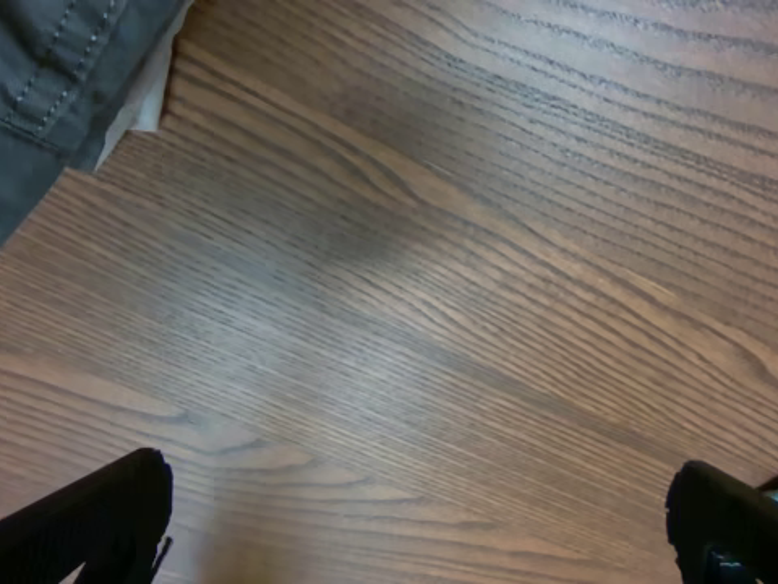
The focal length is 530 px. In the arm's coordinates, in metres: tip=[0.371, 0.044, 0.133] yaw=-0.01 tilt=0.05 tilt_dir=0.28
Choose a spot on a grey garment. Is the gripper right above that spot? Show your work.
Grey garment: at (20, 65)
Going straight down, the gripper lands at: (406, 231)
Error right in the image ≈ -0.089 m
Error up in the image ≈ 0.067 m
Image right, in the arm's axes = (cos(yaw), sin(yaw)) = (cos(-0.01), sin(-0.01)) = (1.000, -0.010)
Image up, in the arm's axes = (-sin(yaw), cos(yaw)) = (0.010, 1.000)
Move = error right · image right + error up · image up = -0.089 · (1.000, -0.010) + 0.067 · (0.010, 1.000) = (-0.088, 0.068) m
New position = tip + move = (0.371, 0.044) + (-0.088, 0.068) = (0.283, 0.112) m
Length of the move = √((-0.088)² + 0.068²) = 0.111 m
Lined up (within 0.02 m)? 0.111 ≥ 0.02, so no
